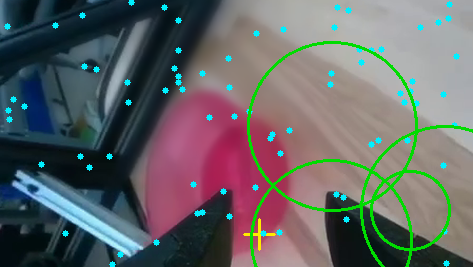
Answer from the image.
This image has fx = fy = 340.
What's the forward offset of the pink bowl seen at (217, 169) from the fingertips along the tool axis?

Along where the gripper points, the separation between its tips and the pink bowl seen at (217, 169) is 14.1 cm.

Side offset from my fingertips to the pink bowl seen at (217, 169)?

To line the gripper up with the pink bowl seen at (217, 169), it needs to move 3.5 cm left.

